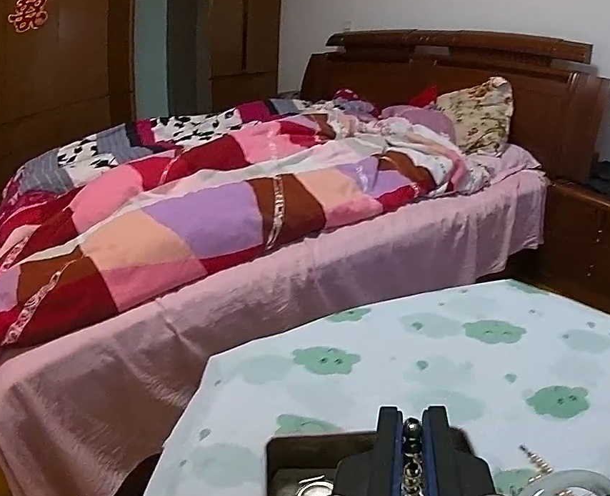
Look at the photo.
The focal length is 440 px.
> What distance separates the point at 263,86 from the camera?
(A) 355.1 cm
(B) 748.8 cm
A
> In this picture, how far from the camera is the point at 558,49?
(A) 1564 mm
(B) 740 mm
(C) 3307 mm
A
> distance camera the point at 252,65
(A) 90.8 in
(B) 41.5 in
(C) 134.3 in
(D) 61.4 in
C
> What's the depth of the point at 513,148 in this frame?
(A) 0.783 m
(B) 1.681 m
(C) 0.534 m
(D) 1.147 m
B
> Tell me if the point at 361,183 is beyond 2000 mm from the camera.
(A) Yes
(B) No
B
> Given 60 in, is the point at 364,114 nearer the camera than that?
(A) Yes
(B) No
B
